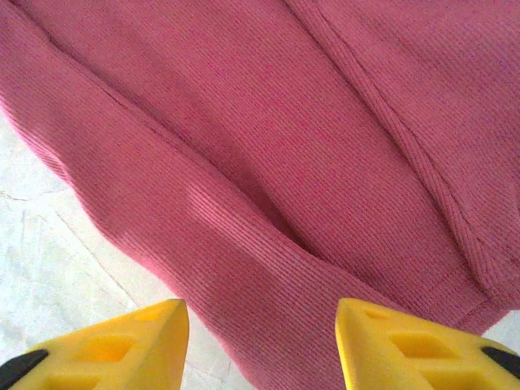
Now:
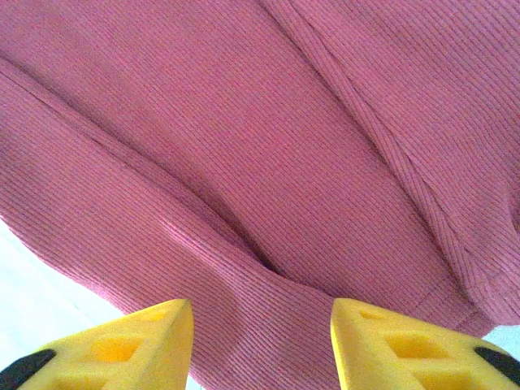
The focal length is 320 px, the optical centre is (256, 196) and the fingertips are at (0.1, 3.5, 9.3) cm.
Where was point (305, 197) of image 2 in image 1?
[336, 187]
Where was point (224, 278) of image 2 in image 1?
[259, 253]
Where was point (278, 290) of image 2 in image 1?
[310, 268]
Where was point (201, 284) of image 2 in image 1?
[238, 259]
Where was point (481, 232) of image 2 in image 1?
[492, 224]
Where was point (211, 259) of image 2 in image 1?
[248, 235]
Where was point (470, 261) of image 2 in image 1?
[482, 249]
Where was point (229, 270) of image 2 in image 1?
[264, 247]
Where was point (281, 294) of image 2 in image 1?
[313, 272]
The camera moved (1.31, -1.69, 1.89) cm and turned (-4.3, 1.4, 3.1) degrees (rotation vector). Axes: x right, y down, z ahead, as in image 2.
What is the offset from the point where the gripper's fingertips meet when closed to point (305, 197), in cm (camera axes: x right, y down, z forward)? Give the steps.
In image 1: (336, 187)
Lens distortion: small
Corrected for the turn = (336, 187) rotated by (4.3, -1.4, -3.1) degrees = (327, 159)
Parallax in y = 159 − 197 = -38 px
Pixels from centre = 159 − 196 = -37 px
Depth = (focal length × move down − pixels from centre × move ahead) / parallax = (320 × (-1.69) − (-37) × 1.89) / (-38) = (-540.8 − (-69.93)) / (-38) = -470.87 / (-38) = 12.4 cm
Right of the camera = (x − centre x) × depth / focal length = (305 − 256) × 12.4 / 320 = 1.9 cm
Down from the camera = (y − centre y) × depth / focal length = (197 − 196) × 12.4 / 320 = 0.0 cm
Offset = (right, down, depth) − fingertips = (1.9, 0.0, 12.4) − (0.1, 3.5, 9.3) = (1.8, -3.5, 3.1) cm
Between the fingers? no
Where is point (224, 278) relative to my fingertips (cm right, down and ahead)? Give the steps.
In image 1: (259, 253)
Lens distortion: small
Corrected for the turn = (259, 253) rotated by (4.3, -1.4, -3.1) degrees = (254, 228)
Parallax in y = 228 − 278 = -50 px
Pixels from centre = 228 − 196 = 32 px
Depth = (focal length × move down − pixels from centre × move ahead) / parallax = (320 × (-1.69) − 32 × 1.89) / (-50) = (-540.8 − 60.48) / (-50) = -601.28 / (-50) = 12.0 cm
Right of the camera = (x − centre x) × depth / focal length = (224 − 256) × 12.0 / 320 = -1.2 cm
Down from the camera = (y − centre y) × depth / focal length = (278 − 196) × 12.0 / 320 = 3.1 cm
Offset = (right, down, depth) − fingertips = (-1.2, 3.1, 12.0) − (0.1, 3.5, 9.3) = (-1.3, -0.4, 2.7) cm
Between the fingers? no
